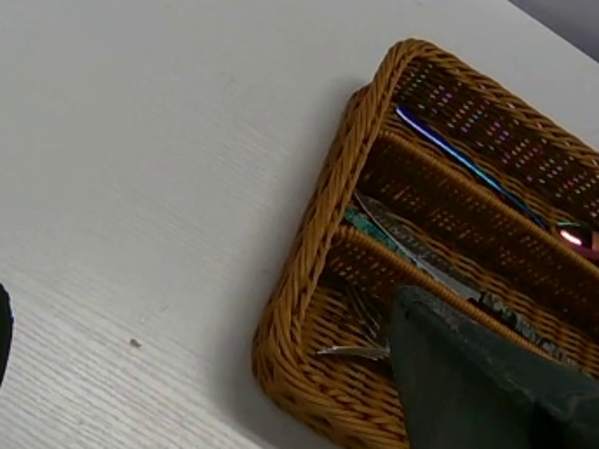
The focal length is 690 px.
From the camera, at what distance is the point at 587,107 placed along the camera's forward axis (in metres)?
0.68

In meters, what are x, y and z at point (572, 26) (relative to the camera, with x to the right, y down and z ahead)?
(0.269, -0.196, 0.708)

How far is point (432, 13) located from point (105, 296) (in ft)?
1.34

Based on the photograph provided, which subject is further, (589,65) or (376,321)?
(589,65)

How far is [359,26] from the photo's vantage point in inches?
23.03

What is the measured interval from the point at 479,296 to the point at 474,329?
1.327 ft

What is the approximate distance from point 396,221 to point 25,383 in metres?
0.28

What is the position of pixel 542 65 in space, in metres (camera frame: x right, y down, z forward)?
(0.228, -0.151, 0.673)

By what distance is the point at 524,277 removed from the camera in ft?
1.72

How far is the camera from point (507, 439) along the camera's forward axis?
0.09 m

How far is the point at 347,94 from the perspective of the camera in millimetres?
547

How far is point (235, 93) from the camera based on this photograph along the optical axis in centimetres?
49.8

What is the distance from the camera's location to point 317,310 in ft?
1.46

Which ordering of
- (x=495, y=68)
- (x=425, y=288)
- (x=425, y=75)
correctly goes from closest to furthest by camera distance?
(x=425, y=288) < (x=425, y=75) < (x=495, y=68)

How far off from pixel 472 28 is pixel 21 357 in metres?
0.49

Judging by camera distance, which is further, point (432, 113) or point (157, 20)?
point (432, 113)

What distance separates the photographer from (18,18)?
0.44 m

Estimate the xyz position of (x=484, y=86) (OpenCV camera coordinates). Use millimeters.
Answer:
(138, -104, 530)

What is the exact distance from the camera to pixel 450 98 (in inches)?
21.26

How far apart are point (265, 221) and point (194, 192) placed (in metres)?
0.05

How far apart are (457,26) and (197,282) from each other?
14.52 inches

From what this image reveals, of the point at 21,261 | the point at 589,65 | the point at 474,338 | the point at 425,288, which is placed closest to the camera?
the point at 474,338

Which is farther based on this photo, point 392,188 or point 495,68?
point 495,68
